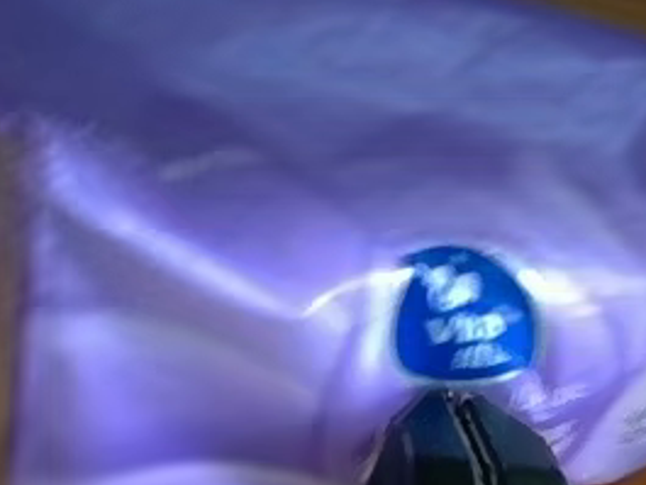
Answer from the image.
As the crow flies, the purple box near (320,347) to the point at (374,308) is 0.007m.
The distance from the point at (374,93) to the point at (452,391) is 0.042m.
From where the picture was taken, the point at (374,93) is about 0.127m away.
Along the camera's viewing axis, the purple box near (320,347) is 0.106m out.
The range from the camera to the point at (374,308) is 0.107m.
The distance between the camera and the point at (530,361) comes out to 0.115m.
